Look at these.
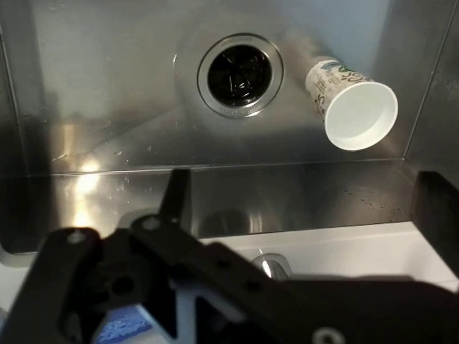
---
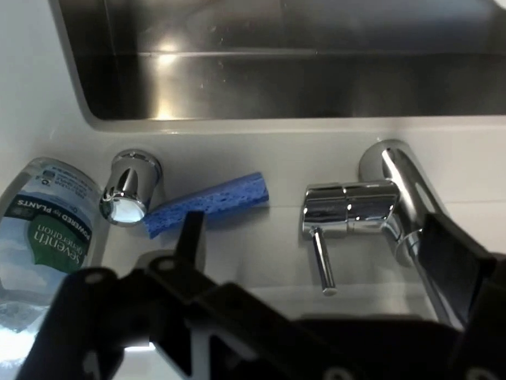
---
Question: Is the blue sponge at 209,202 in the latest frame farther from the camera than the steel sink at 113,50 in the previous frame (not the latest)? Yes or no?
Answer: No

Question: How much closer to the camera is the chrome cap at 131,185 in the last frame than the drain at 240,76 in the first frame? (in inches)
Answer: 8.5 inches

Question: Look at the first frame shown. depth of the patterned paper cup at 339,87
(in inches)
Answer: Around 18.4 inches

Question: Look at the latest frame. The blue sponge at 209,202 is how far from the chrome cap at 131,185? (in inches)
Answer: Around 2.8 inches

